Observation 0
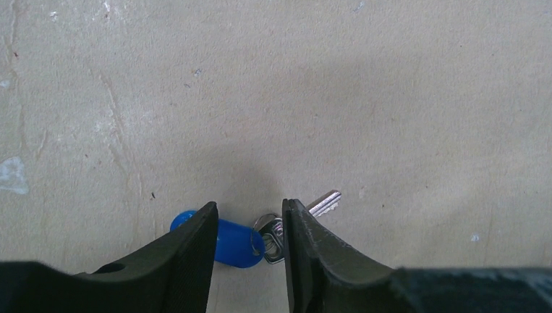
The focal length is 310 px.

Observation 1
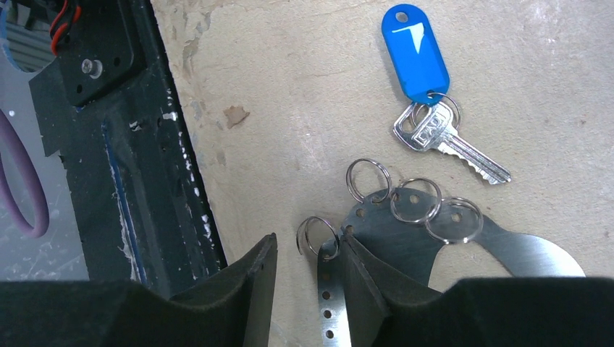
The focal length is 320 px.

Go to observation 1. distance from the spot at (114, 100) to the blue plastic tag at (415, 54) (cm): 20.0
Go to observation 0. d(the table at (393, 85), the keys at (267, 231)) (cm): 10.4
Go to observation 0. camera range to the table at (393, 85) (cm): 17.0
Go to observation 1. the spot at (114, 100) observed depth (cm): 21.8
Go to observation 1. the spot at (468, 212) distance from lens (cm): 13.7
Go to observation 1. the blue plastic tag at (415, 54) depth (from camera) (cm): 14.0
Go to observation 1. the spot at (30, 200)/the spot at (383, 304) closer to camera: spot at (383, 304)
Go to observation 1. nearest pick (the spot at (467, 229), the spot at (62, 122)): spot at (467, 229)
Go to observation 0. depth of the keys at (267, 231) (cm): 16.2
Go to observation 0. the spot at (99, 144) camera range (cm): 14.5
